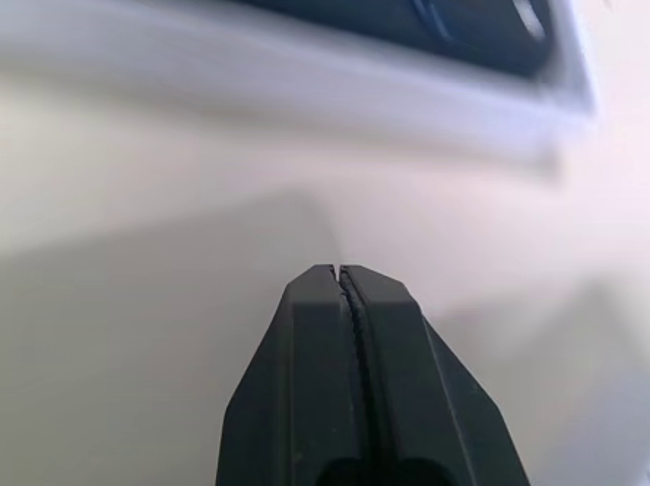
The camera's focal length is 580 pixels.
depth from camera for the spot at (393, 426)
61 mm
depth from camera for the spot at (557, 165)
142 mm
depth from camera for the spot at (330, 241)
106 mm
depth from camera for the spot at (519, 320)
125 mm
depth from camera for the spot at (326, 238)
106 mm
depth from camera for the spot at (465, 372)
70 mm
